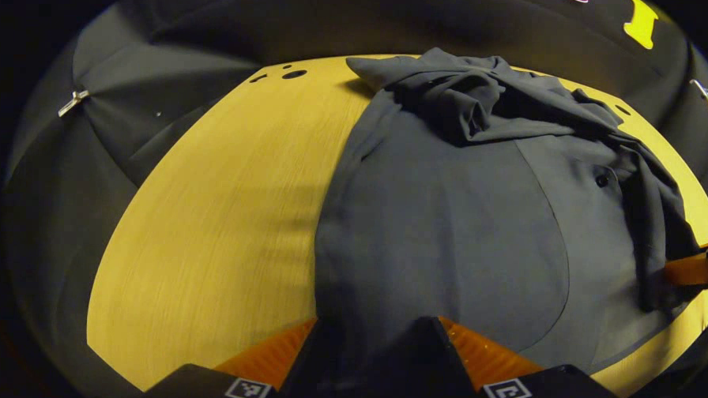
How far is it from the point at (407, 204) over to the point at (339, 204) (mm)? Number only. Answer: 52
Tell me how far into the scene the point at (407, 204) sits, measured from the camera. [mm] Number only. Answer: 189
Compute the norm of the vector from the point at (198, 294) to the point at (223, 125). [mm] Number only. Answer: 306
Between the point at (294, 297) and the point at (419, 124), what's the distance (mm)? Number only. Answer: 229
